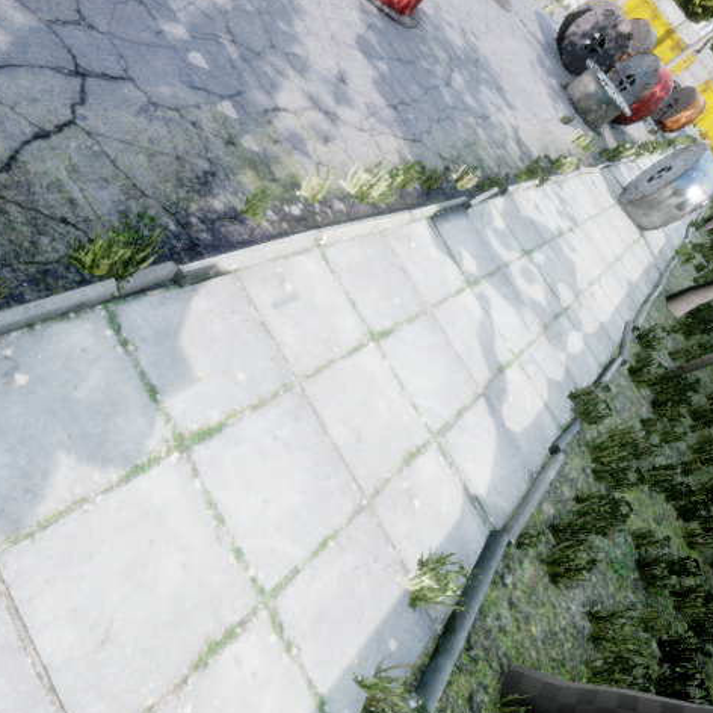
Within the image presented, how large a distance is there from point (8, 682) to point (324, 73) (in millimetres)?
6159

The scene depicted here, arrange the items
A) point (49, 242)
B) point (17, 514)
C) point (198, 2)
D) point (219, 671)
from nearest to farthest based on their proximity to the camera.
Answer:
point (17, 514) → point (219, 671) → point (49, 242) → point (198, 2)

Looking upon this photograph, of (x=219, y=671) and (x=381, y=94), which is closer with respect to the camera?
(x=219, y=671)

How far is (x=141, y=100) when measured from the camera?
372 cm

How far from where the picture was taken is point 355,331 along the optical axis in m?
4.25

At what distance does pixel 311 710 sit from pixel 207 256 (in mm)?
2919

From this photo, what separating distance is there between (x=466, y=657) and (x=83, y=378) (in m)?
3.19

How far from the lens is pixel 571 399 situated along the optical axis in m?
6.19

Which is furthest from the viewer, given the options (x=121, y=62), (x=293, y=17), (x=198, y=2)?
(x=293, y=17)

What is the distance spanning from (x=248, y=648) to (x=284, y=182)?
3.64 meters

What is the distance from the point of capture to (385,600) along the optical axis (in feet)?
11.2

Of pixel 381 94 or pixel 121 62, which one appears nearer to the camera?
pixel 121 62

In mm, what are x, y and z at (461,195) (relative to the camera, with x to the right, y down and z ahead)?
(1481, -2295, 6689)

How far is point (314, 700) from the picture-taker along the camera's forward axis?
9.48ft

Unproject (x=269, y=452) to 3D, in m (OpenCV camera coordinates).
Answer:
(-0.58, 0.62, 3.28)

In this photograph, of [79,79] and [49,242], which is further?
[79,79]

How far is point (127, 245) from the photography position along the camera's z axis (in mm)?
2958

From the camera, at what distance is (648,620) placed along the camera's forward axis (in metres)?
5.12

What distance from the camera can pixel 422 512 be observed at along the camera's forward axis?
3926mm

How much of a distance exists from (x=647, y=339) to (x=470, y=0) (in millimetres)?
9743

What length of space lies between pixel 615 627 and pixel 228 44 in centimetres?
665

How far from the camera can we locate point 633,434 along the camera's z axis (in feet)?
20.5

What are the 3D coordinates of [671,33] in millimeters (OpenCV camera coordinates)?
(24704, -25377, 36305)
